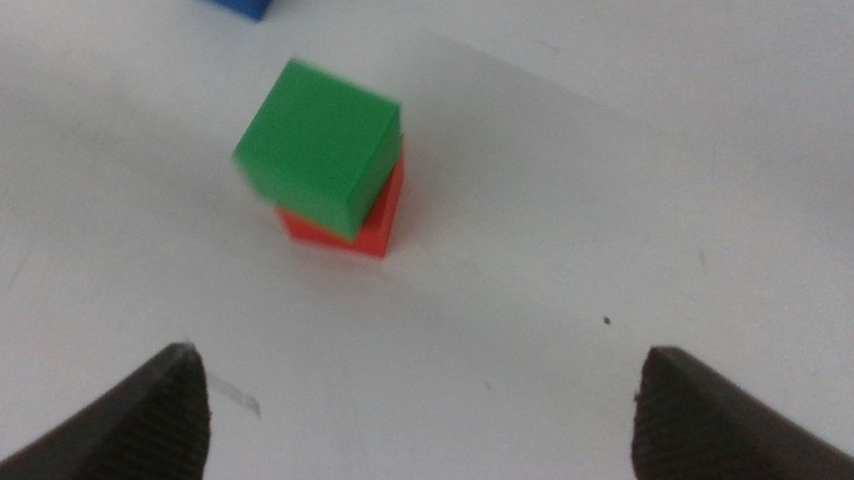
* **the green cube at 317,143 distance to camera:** 29.0 centimetres
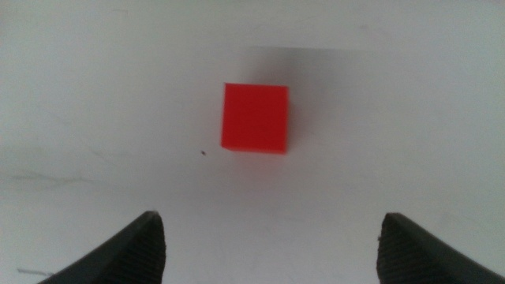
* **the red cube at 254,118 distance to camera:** 27.8 centimetres
